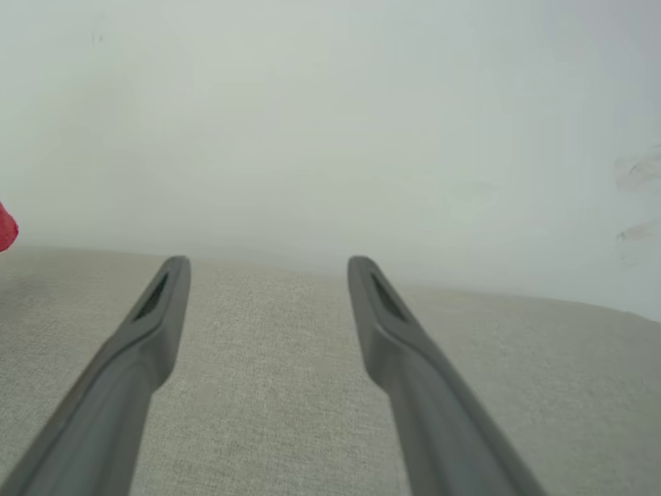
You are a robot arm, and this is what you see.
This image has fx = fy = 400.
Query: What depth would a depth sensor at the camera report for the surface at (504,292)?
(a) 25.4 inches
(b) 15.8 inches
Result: (a) 25.4 inches
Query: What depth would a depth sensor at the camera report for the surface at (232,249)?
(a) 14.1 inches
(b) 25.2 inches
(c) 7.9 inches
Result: (b) 25.2 inches
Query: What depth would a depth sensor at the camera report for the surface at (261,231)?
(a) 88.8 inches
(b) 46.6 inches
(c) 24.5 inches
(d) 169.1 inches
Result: (c) 24.5 inches
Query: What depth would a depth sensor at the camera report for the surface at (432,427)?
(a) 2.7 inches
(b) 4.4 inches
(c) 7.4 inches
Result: (a) 2.7 inches
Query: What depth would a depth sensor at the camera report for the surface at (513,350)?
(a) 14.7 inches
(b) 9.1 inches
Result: (a) 14.7 inches
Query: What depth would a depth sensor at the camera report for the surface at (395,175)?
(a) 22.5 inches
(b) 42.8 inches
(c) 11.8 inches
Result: (a) 22.5 inches
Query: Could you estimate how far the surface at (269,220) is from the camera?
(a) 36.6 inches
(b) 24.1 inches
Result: (b) 24.1 inches
